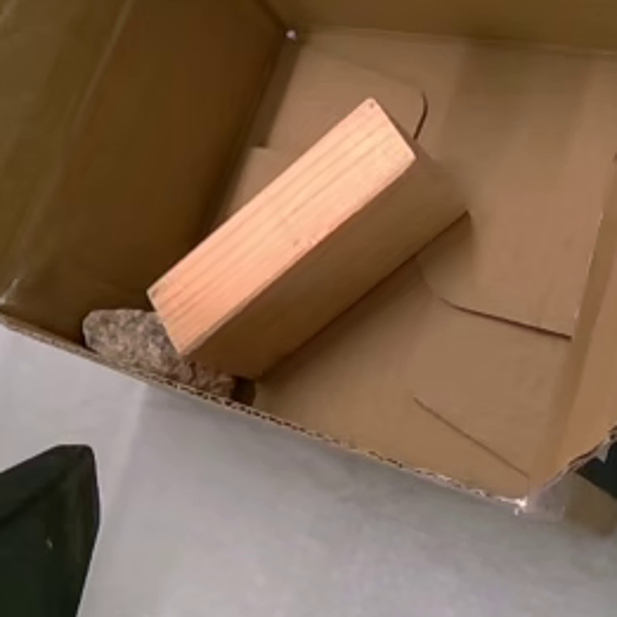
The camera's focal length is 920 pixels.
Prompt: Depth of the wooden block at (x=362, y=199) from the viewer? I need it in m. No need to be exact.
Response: 0.35 m

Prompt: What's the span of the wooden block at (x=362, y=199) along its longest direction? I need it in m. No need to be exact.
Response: 0.12 m

